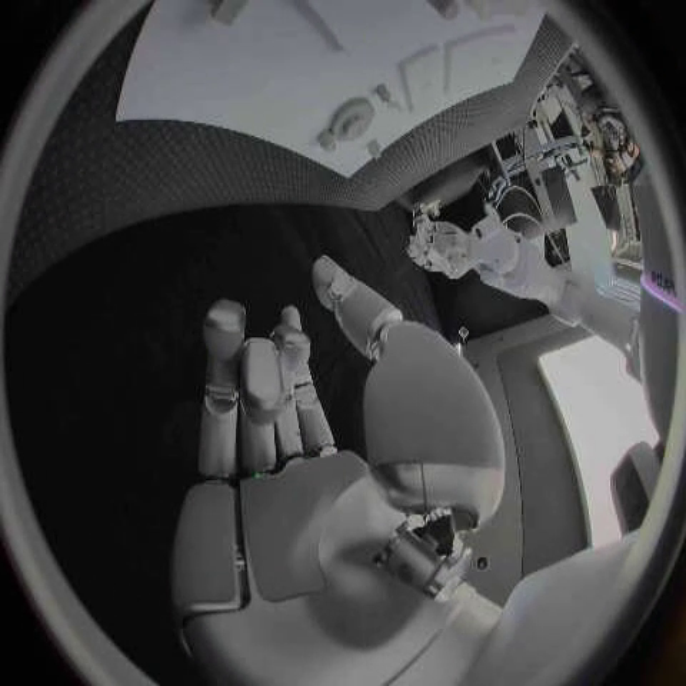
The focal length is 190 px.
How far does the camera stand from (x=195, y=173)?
14.3cm

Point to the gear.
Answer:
(348, 123)

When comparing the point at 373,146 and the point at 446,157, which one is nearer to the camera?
the point at 373,146

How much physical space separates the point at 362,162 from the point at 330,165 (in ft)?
0.26

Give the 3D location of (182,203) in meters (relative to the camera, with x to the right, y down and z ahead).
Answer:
(-0.187, -0.134, 0.163)

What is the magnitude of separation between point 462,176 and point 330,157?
1.35 metres

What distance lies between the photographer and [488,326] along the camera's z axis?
8.630ft

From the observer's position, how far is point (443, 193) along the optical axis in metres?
1.16

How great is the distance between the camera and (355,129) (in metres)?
0.19

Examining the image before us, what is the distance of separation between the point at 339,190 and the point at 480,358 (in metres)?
3.13

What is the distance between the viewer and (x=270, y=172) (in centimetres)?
22.4

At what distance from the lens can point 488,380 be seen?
85.03 inches

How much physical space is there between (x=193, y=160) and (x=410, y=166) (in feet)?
1.74

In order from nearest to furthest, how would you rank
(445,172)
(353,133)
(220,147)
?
(220,147) → (353,133) → (445,172)

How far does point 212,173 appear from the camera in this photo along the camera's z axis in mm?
161

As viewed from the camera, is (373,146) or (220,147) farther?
(373,146)

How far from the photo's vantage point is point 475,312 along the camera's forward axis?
105.88 inches

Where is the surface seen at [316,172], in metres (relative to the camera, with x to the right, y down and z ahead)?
(-0.037, -0.239, 0.287)
